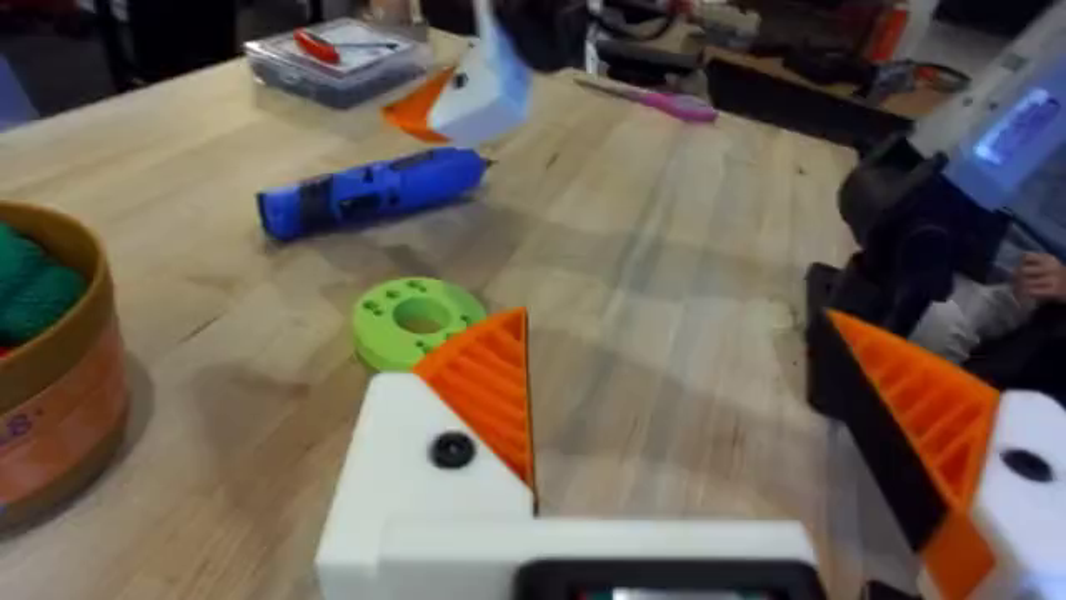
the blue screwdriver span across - 4.5 centimetres
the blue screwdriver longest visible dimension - 20.6 centimetres
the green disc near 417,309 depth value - 42.0 centimetres
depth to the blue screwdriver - 49.9 centimetres
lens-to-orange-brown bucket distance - 25.2 centimetres
